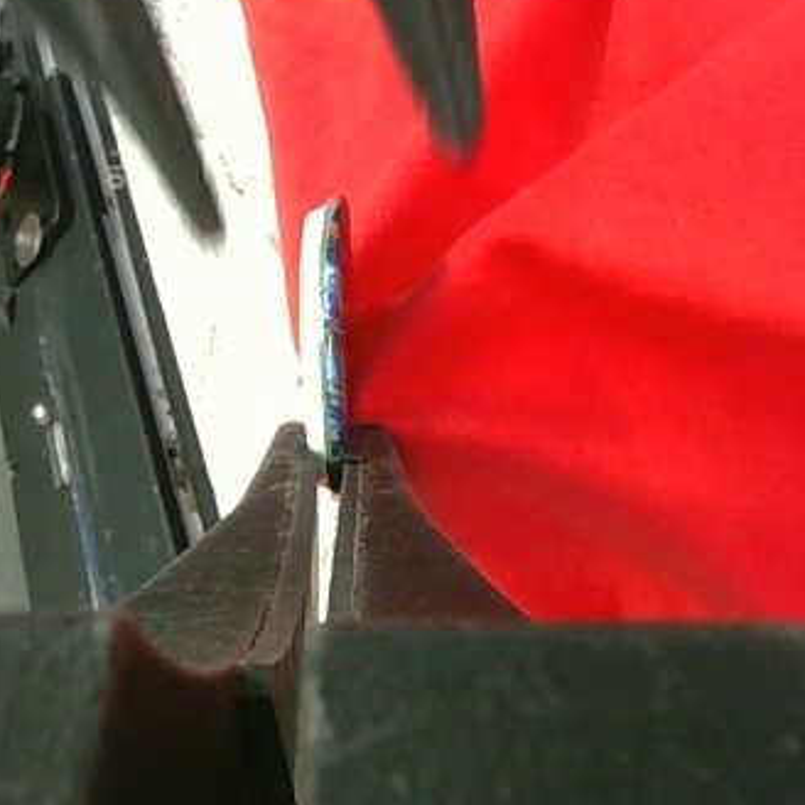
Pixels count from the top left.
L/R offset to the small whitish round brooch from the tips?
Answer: Close to 0.2 centimeters to the left.
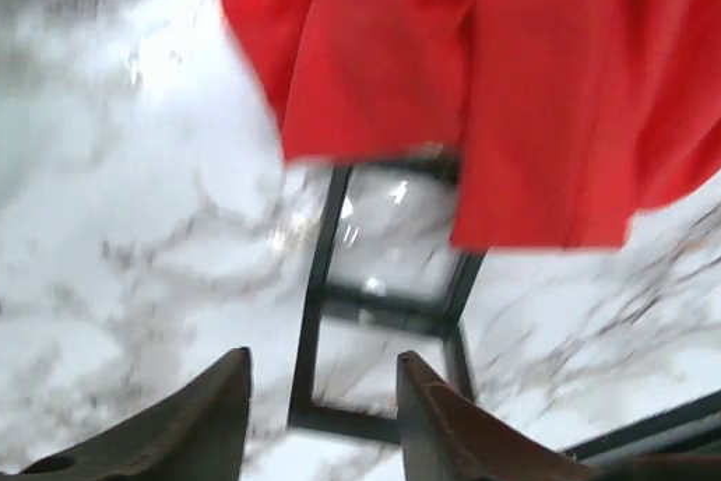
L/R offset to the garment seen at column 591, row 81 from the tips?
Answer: Close to 7.8 centimeters to the right.
